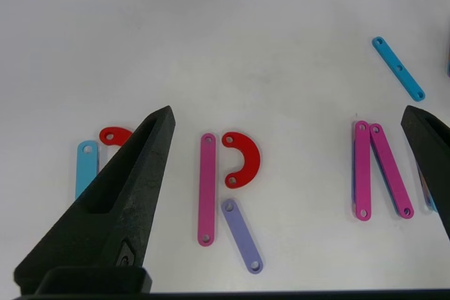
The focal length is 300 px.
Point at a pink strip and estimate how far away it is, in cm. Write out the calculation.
Position in the image: (396, 187)
Edge pixels: (373, 124), (408, 218)
Size in the image = √((408 − 373)² + (218 − 124)²) = 100 px
Physical size ≈ 13.0 cm
Distance = focal length × physical size / size in the image = 300 × 13.0 / 100 = 39.0 cm
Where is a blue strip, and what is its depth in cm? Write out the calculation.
Position in the image: (411, 86)
Edge pixels: (375, 38), (421, 99)
Size in the image = √((421 − 375)² + (99 − 38)²) = 76 px
Physical size ≈ 11.8 cm
Distance = focal length × physical size / size in the image = 300 × 11.8 / 76 = 46.6 cm
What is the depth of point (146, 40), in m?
0.399
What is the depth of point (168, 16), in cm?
41.7
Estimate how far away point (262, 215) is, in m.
0.359
